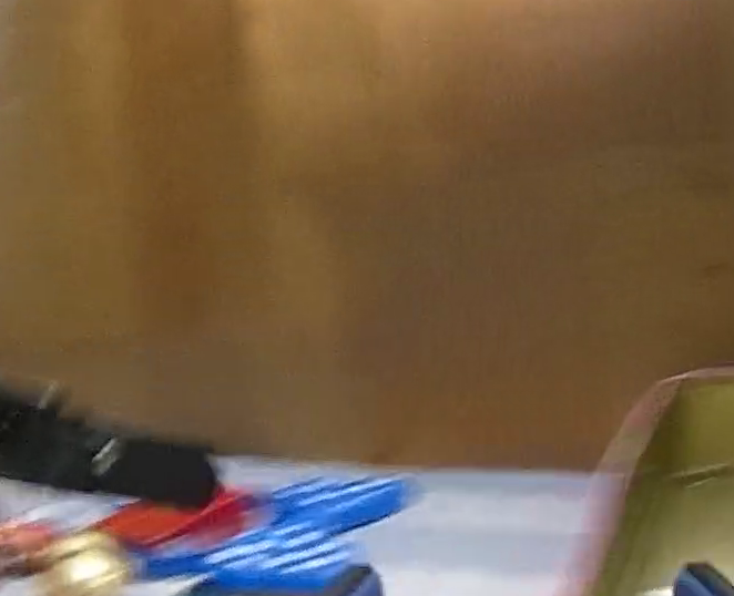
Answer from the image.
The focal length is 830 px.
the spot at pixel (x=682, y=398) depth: 42 centimeters
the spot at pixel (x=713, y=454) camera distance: 42 centimeters
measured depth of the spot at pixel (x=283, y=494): 46 centimeters
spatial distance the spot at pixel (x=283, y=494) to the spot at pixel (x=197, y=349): 18 centimeters
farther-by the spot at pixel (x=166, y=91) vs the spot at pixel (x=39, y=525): 16 centimeters
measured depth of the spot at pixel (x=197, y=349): 61 centimeters
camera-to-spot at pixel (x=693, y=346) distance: 48 centimeters
